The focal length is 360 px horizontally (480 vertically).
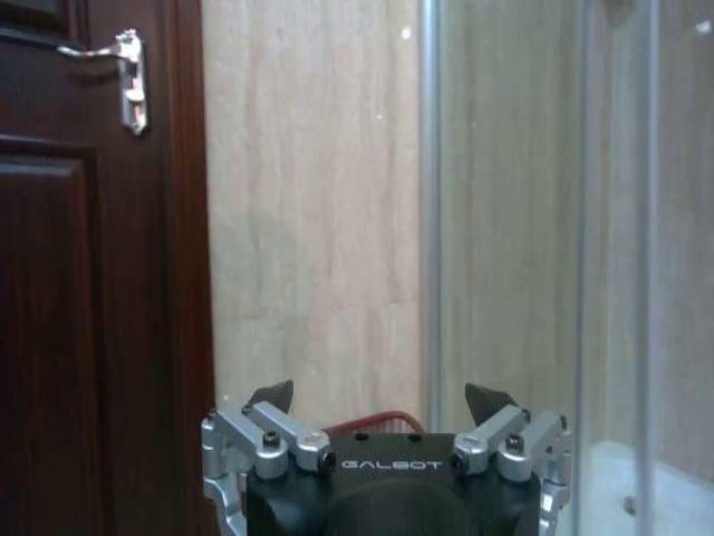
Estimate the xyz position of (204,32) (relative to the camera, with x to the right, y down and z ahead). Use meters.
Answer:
(-0.292, -0.332, 0.678)

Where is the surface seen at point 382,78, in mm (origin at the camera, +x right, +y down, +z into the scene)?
(49, -335, 849)

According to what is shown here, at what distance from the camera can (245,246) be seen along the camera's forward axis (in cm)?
72.4

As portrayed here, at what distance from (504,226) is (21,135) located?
1.10 m

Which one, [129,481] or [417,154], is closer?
[129,481]

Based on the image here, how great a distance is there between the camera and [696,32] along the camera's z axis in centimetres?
109.7

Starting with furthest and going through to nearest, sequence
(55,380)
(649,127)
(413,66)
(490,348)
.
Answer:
(490,348)
(413,66)
(55,380)
(649,127)

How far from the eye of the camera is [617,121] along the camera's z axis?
0.56 metres

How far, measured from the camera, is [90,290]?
695 mm

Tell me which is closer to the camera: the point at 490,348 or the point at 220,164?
the point at 220,164

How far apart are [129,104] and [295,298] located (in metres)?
0.43

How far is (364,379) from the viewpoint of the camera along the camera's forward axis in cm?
85.8

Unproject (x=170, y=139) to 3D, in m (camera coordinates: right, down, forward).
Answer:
(-0.349, -0.179, 0.663)

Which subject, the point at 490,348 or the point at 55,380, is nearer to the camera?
the point at 55,380

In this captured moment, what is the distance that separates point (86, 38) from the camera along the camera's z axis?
675 millimetres

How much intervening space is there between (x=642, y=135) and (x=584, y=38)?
0.15 metres

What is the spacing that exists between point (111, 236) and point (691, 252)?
1.55 m

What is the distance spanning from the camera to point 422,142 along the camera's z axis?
2.932 feet

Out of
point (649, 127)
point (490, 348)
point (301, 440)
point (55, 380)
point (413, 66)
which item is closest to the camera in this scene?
point (301, 440)

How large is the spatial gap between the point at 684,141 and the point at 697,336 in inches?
17.75

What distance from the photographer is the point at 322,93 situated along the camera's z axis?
0.79 m

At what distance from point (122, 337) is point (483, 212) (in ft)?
2.95

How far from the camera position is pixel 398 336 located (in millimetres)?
897
